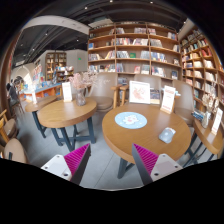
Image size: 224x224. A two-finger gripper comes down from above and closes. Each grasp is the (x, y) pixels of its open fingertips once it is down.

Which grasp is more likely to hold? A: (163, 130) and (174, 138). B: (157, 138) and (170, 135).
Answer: A

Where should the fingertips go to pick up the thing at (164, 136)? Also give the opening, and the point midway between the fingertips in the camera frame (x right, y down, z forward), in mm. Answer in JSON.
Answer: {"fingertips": [[161, 131], [173, 138]], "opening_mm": 82, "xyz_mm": [286, 120, 371]}

